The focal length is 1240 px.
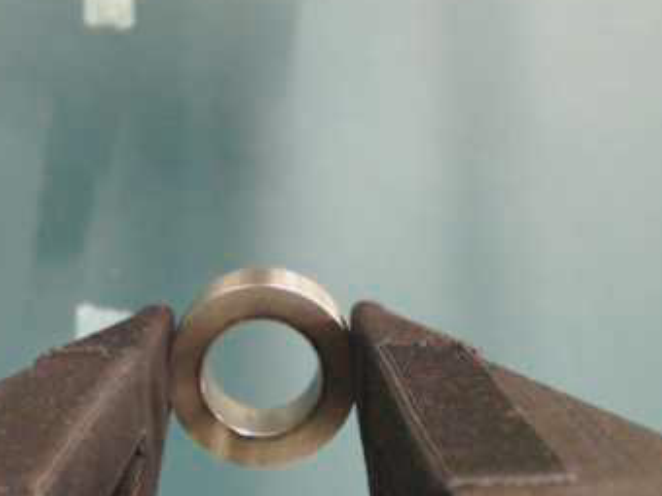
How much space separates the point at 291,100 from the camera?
0.302m

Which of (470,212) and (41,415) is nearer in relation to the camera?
(41,415)

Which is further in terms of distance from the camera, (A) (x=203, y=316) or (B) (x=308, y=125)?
(B) (x=308, y=125)

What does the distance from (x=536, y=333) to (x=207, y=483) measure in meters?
0.082

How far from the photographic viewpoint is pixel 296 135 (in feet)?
0.977

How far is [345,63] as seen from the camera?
1.018ft

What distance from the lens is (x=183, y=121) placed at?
0.967 feet

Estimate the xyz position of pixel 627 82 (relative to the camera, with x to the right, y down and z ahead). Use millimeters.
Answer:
(76, -42, 319)

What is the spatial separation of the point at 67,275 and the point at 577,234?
0.119 m

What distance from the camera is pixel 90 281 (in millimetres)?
271

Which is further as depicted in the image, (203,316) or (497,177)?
(497,177)

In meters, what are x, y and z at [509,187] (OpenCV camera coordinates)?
(0.043, -0.014, 0.299)

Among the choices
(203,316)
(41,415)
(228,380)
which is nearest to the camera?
(41,415)

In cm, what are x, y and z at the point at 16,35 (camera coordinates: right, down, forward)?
(-7.6, -5.1, 29.7)

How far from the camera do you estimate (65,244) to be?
0.901 ft

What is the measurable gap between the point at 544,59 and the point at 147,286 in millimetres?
120

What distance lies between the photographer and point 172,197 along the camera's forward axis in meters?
0.284

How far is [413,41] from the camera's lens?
1.038 ft

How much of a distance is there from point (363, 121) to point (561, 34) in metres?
0.061

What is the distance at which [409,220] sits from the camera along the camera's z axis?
0.290 metres

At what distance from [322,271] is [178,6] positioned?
8.0 centimetres

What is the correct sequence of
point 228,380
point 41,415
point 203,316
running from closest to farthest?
point 41,415, point 203,316, point 228,380

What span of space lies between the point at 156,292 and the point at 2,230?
0.123 feet
